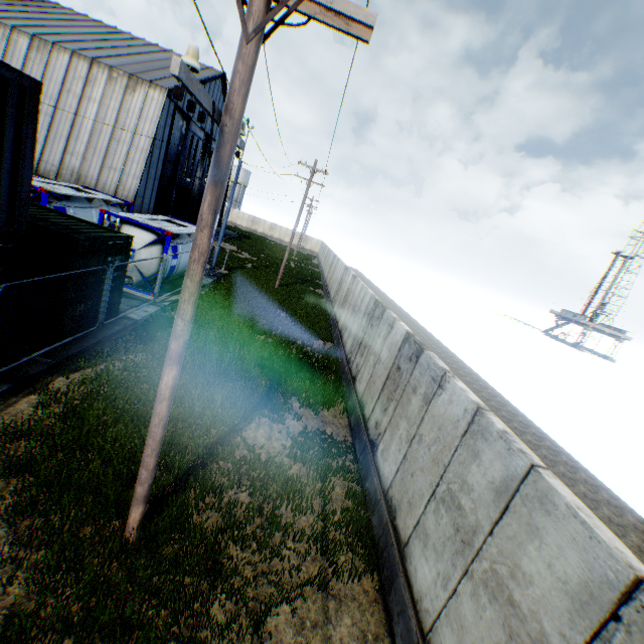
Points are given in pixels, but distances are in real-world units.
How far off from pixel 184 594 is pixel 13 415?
5.06 m

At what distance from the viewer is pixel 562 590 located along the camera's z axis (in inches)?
114

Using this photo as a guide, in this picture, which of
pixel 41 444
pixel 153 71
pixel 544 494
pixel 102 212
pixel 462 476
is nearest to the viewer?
pixel 544 494

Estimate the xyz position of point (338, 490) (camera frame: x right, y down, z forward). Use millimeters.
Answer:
(390, 3963, 7570)

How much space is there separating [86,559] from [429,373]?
6.18 m

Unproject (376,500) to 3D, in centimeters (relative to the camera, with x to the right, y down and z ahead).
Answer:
(116, 379, 683)

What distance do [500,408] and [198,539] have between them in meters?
16.9

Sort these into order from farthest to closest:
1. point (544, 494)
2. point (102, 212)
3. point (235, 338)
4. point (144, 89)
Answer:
point (144, 89)
point (102, 212)
point (235, 338)
point (544, 494)

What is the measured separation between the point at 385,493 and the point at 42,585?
5485 millimetres

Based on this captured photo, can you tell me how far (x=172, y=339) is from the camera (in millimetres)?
4039

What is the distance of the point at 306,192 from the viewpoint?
23.4 metres

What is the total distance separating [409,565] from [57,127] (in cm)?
3474

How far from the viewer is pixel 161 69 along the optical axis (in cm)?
2845

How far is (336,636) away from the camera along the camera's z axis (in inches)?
188

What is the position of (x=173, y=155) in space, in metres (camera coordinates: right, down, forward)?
(-14.45, -16.22, 31.36)

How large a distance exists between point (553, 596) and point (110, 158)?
3294 centimetres

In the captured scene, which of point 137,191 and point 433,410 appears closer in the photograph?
point 433,410

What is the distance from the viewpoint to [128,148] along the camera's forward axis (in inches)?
994

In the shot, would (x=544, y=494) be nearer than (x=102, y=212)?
Yes

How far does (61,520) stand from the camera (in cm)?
475

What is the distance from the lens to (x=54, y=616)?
3.81 m

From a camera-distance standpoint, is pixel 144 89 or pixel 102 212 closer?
pixel 102 212

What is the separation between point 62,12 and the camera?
31.2 m
